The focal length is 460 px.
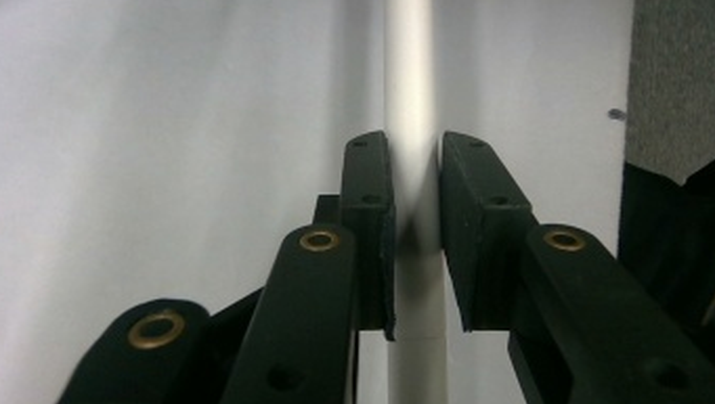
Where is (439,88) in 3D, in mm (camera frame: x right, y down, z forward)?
(28, -39, 153)

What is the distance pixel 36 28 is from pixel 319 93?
0.315 ft

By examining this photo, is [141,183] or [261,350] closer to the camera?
[261,350]

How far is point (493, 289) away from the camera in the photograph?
0.08 meters

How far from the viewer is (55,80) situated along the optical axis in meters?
0.15

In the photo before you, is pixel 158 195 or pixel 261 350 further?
pixel 158 195

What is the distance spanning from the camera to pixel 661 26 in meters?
0.92

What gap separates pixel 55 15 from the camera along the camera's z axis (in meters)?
0.15

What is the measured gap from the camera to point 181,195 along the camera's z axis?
0.14 metres

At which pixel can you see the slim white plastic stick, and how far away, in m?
(409, 99), 0.114 m

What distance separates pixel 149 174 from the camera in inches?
5.69

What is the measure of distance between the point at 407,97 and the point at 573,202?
72mm

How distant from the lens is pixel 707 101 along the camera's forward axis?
2.915ft

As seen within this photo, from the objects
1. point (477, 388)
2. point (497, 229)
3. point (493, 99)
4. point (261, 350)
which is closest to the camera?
point (261, 350)

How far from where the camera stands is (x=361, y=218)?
3.19 inches

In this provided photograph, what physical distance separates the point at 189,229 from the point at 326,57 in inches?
2.80

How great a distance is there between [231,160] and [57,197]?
0.05m

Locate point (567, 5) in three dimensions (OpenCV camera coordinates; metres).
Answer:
(0.077, -0.073, 0.161)
